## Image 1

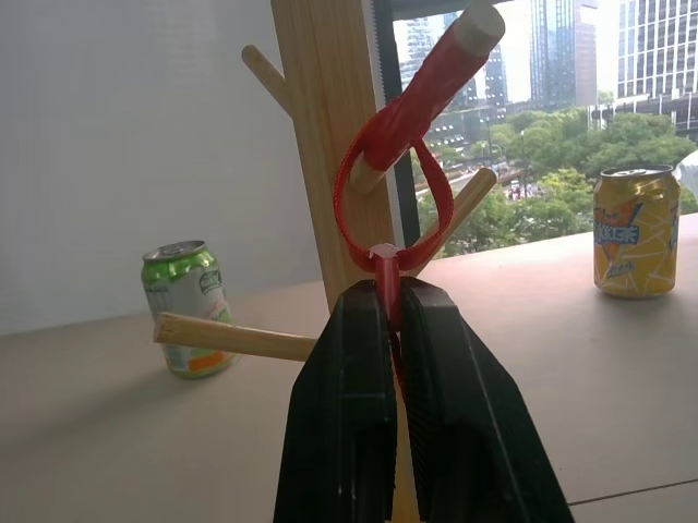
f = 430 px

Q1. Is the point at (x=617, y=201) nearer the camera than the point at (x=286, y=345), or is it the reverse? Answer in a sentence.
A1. It looks like the point at (x=286, y=345) is nearer.

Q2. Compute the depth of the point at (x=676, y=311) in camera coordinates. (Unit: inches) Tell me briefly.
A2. About 14.4 inches from the camera.

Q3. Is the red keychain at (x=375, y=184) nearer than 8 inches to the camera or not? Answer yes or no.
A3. yes

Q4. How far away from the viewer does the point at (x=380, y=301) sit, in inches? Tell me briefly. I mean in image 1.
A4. 3.4 inches, roughly.

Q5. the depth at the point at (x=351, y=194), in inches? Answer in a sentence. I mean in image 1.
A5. I'd say 5.0 inches.

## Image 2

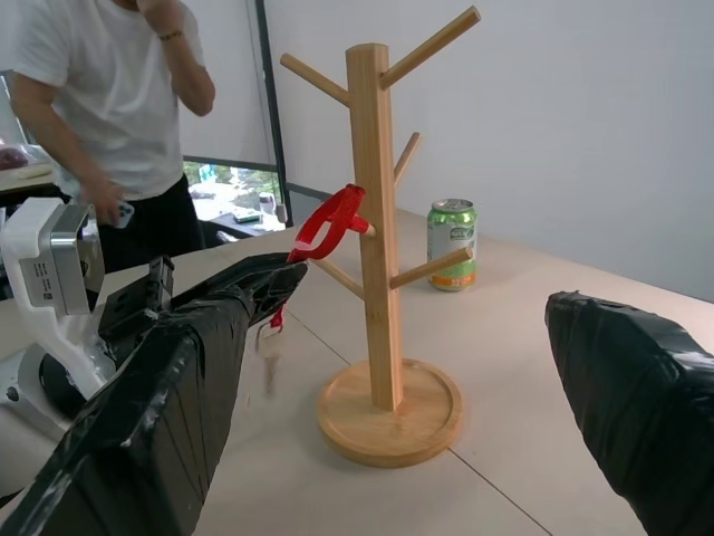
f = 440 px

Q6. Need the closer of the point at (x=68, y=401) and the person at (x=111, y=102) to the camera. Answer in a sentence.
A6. Pretty sure it's the point at (x=68, y=401).

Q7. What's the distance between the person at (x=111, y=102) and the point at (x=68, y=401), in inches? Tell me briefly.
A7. roughly 36.2 inches

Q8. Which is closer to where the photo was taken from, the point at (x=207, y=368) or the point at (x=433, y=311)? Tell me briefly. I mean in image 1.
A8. Looks like the point at (x=433, y=311).

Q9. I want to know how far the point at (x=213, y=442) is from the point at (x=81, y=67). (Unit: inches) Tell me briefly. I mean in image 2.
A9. ~42.0 inches

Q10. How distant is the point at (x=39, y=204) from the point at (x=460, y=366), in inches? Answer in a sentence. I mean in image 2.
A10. I get 14.5 inches.

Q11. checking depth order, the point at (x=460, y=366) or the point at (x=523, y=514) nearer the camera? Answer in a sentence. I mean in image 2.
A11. The closer one is the point at (x=523, y=514).

